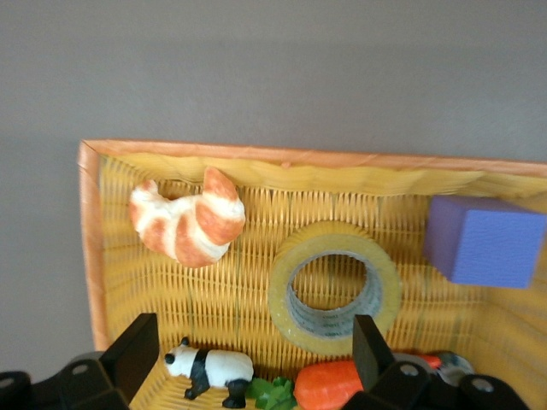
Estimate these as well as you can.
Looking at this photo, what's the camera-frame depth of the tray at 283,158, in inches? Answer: I'd say 10.0in.
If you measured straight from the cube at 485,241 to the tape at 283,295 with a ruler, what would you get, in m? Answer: Just about 0.164m.
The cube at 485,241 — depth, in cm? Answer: 25.0cm.
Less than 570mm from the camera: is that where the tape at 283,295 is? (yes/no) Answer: Yes
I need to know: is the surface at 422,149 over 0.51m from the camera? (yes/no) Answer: No
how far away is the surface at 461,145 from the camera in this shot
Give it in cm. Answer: About 30.3cm from the camera.
